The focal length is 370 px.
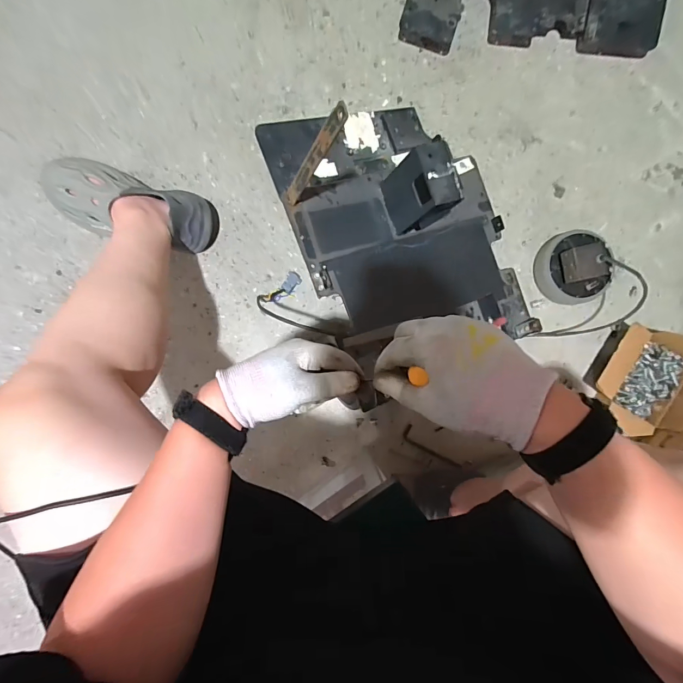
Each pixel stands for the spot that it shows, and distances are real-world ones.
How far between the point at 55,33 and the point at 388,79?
65.9 cm

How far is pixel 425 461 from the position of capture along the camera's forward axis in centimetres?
80.5

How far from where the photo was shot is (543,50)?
814 mm

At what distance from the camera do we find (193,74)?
0.784 m

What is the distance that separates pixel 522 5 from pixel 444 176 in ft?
1.533

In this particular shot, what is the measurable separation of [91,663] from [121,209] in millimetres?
647

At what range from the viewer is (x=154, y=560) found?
0.879ft

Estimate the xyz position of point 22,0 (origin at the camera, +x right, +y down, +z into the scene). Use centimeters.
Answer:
(-62.3, -65.7, 75.7)

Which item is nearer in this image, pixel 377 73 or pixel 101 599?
pixel 101 599

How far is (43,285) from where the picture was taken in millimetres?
765

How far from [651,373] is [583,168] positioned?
0.440 meters

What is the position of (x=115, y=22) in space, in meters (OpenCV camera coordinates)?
(-0.447, -0.623, 0.767)

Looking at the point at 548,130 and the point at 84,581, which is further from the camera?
the point at 548,130

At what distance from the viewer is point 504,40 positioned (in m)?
0.810

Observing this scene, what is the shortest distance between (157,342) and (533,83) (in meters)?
0.886

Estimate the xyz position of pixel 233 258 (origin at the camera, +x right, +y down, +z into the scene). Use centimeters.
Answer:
(-22.5, -16.7, 78.0)

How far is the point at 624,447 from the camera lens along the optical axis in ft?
0.847

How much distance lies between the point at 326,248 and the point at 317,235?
25 mm

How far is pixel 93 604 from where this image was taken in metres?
0.244

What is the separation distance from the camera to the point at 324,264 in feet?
2.014

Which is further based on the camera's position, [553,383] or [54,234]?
[54,234]
